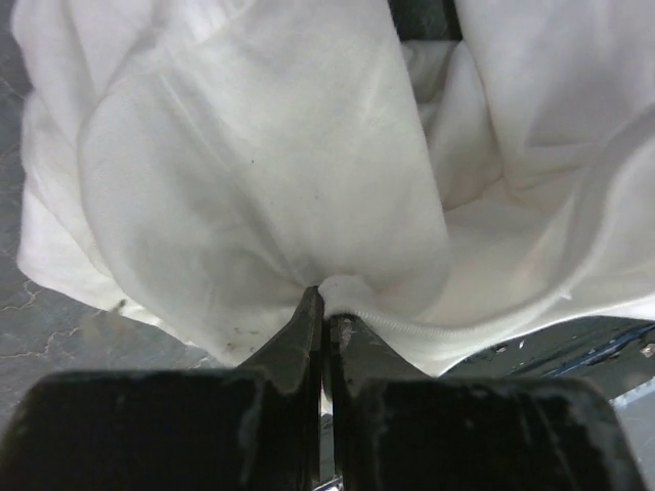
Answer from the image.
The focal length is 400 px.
- Give me the range from the camera to the point at (301, 267).
- 149 mm
- Which one is closer to the lens, the point at (225, 439) or the point at (36, 176), in this image?
- the point at (225, 439)
- The point at (301, 267) from the point at (225, 439), distance?
- 118 mm
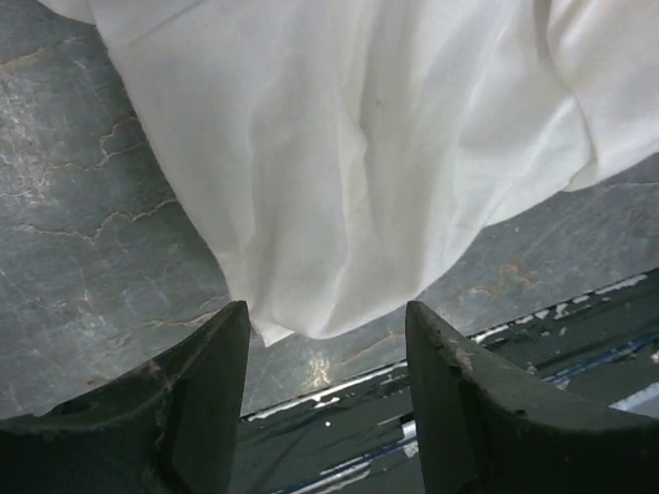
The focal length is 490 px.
- Give me the range from the camera to the point at (545, 254).
- 297 mm
- Which one is closer to the lens, the point at (91, 343) or the point at (380, 451), in this image?
- the point at (91, 343)
- The point at (380, 451) from the point at (39, 229), distance?
- 226 mm
